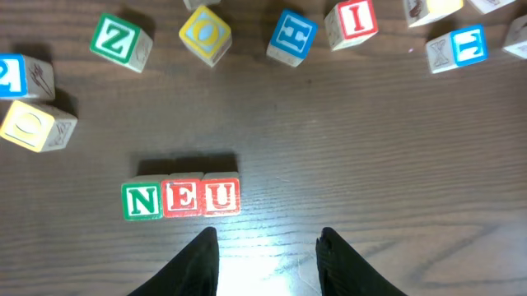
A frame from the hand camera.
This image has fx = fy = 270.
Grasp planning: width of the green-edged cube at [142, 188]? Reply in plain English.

That'd be about 2.9cm.

